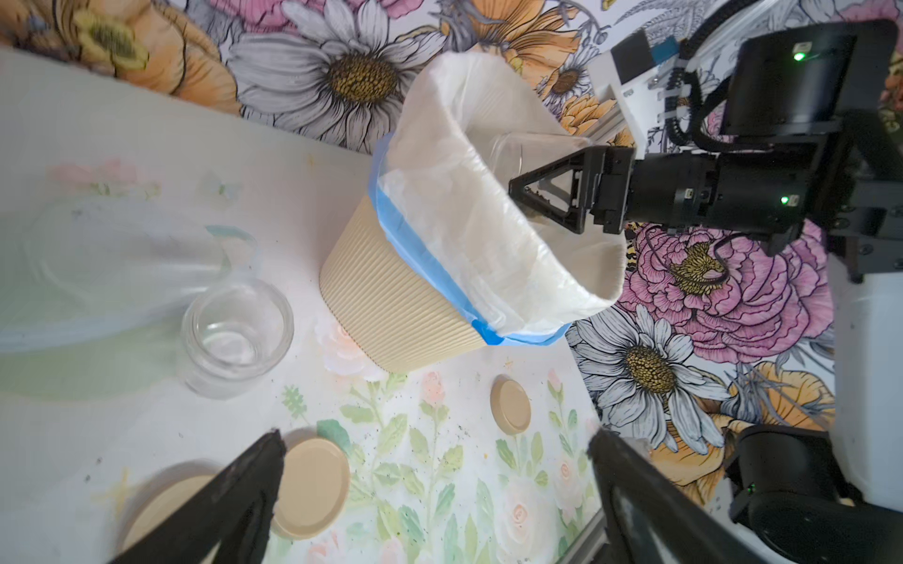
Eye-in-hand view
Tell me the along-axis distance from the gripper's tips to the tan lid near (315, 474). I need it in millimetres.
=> The axial distance from the jaws to the tan lid near (315, 474) is 143mm.
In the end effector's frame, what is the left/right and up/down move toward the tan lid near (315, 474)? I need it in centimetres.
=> To center the tan lid near (315, 474) on the tool axis, the gripper moves 13.2cm left and 23.6cm down.
